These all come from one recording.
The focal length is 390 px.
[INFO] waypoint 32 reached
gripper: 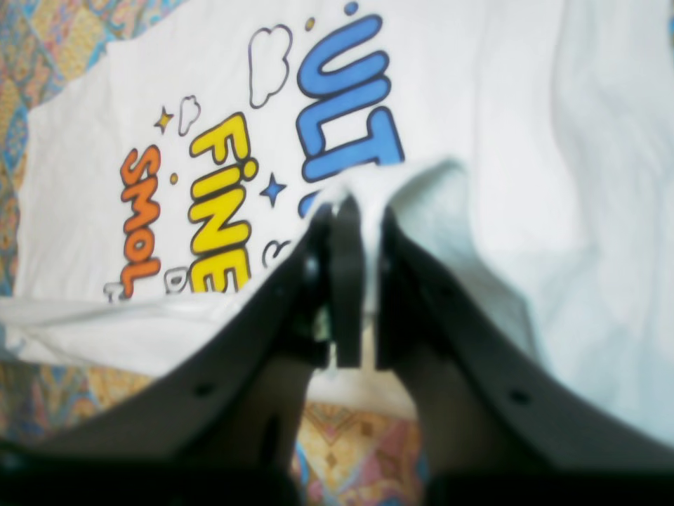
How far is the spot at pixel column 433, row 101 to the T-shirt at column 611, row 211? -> 11.1 centimetres
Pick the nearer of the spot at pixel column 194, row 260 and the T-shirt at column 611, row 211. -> the T-shirt at column 611, row 211
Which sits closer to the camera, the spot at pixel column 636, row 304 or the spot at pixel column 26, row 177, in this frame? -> the spot at pixel column 636, row 304
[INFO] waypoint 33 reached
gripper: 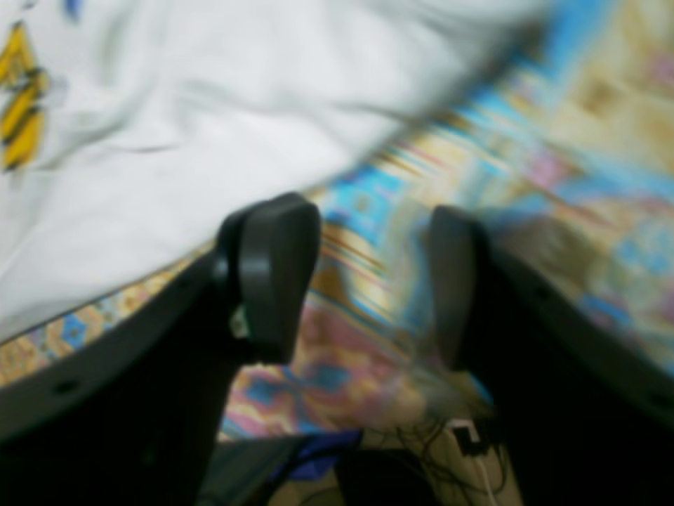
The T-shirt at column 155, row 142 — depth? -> 18.8 centimetres
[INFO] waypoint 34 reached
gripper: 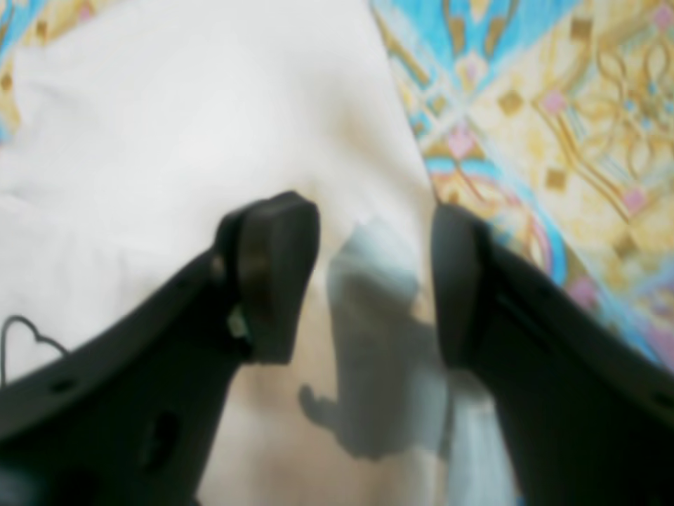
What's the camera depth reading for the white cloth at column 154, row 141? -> 18.1 centimetres
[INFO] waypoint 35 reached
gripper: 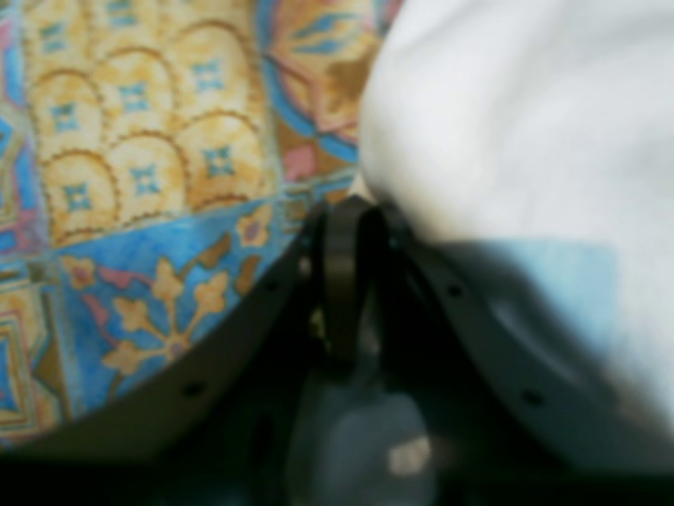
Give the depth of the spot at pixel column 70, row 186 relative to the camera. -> 14.3 centimetres
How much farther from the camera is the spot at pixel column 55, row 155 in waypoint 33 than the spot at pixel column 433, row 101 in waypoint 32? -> 4.4 centimetres
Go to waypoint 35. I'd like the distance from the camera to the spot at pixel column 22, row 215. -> 15.0 centimetres
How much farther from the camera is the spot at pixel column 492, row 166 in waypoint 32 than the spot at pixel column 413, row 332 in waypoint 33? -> 2.7 centimetres
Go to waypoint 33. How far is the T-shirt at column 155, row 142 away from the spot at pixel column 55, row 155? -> 11.6 centimetres
